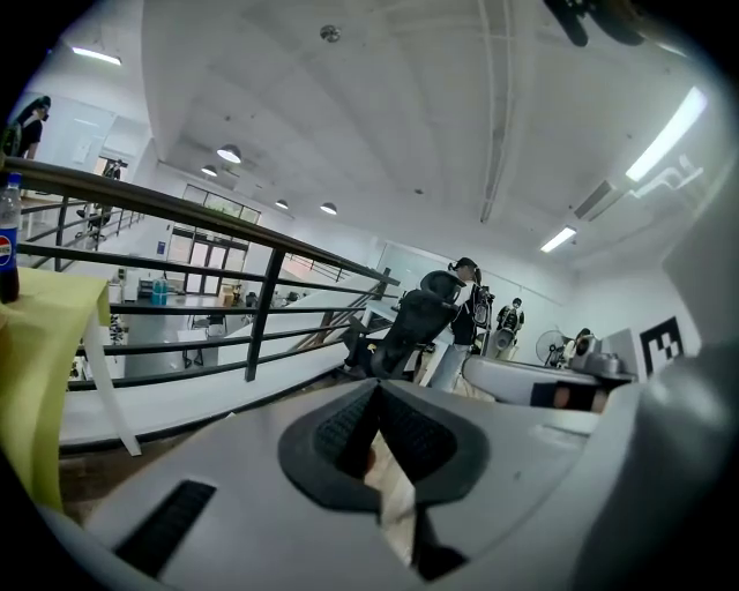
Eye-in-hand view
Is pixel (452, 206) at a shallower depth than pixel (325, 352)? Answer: No
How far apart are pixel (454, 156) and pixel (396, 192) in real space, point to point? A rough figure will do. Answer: 2.3 meters
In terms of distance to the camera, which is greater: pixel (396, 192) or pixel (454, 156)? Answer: Pixel (396, 192)
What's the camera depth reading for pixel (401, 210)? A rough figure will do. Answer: 4.9 meters
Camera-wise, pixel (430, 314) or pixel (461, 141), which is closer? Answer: Pixel (430, 314)
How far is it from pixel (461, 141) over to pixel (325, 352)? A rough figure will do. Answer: 3.8 meters
